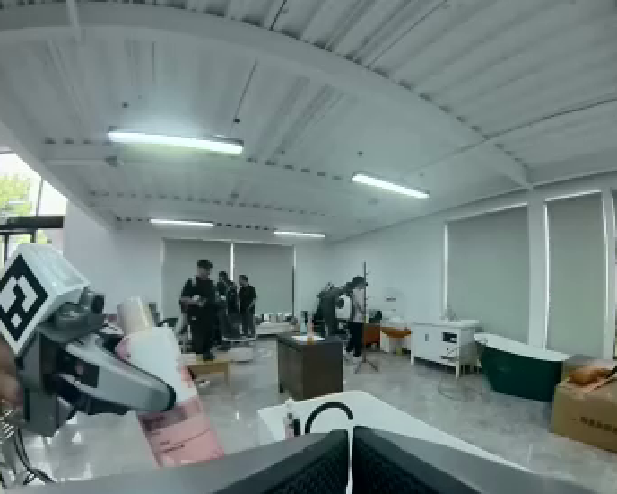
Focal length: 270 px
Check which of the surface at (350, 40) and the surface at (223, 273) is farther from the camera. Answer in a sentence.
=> For the surface at (350, 40) versus the surface at (223, 273), the deeper object is the surface at (223, 273).
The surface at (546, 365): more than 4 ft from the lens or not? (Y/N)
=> Y
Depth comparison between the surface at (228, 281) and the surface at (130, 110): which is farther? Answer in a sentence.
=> Between the surface at (228, 281) and the surface at (130, 110), the object deeper in the scene is the surface at (228, 281).
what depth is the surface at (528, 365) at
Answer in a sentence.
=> The camera sees the surface at (528, 365) at a depth of 7.4 ft.
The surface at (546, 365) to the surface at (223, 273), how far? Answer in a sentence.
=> From the surface at (546, 365) to the surface at (223, 273) it is 17.5 ft.
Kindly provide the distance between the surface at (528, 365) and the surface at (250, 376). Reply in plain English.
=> Straight-line distance, the surface at (528, 365) to the surface at (250, 376): 12.0 ft.
